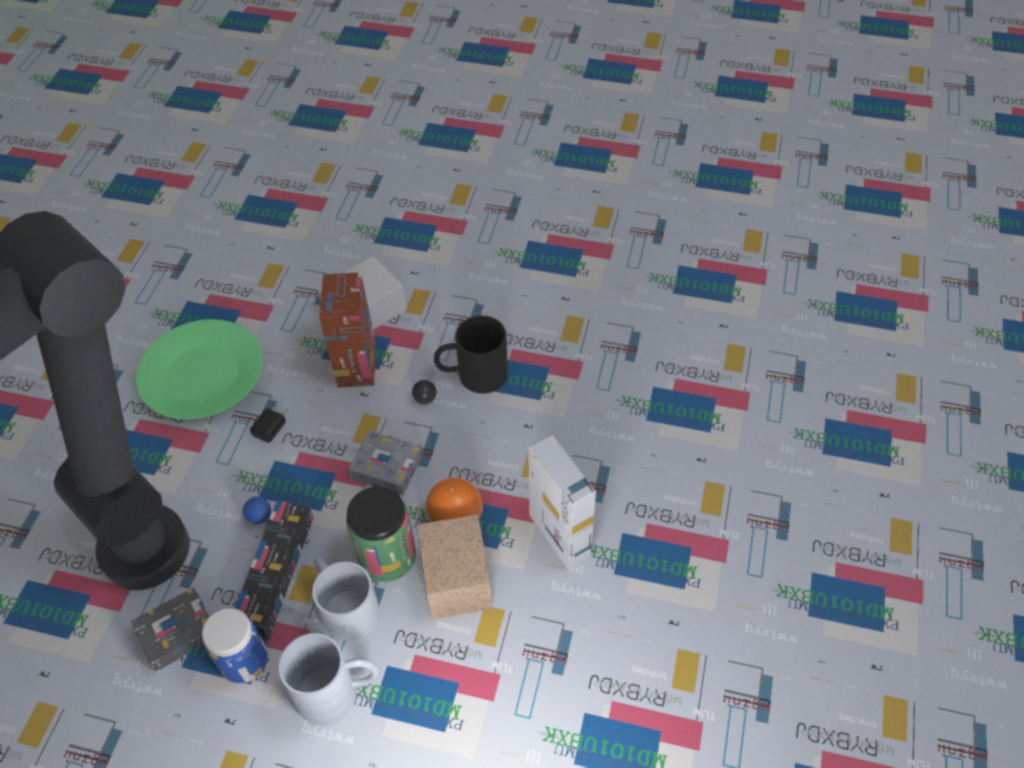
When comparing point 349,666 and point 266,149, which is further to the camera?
point 266,149

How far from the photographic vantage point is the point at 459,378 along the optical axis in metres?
1.65

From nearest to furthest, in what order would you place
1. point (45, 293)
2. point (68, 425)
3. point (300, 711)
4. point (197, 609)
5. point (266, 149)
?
point (45, 293), point (68, 425), point (300, 711), point (197, 609), point (266, 149)

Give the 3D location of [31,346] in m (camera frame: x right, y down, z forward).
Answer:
(-0.790, -0.062, 1.705)

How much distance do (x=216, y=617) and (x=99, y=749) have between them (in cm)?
22.6

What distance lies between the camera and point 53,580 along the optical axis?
1452 mm

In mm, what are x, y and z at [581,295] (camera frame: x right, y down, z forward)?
(117, -149, 1743)

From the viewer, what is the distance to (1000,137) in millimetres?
1952

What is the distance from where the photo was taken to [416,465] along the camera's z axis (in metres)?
1.54

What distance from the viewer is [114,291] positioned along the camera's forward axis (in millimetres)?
1091

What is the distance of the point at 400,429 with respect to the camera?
159.0cm

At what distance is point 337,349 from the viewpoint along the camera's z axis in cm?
156.2

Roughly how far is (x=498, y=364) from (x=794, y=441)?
46.1 centimetres

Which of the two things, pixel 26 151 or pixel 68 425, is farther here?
pixel 26 151

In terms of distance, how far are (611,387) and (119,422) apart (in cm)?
73.7

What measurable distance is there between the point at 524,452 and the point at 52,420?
738 millimetres

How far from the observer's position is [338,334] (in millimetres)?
1533
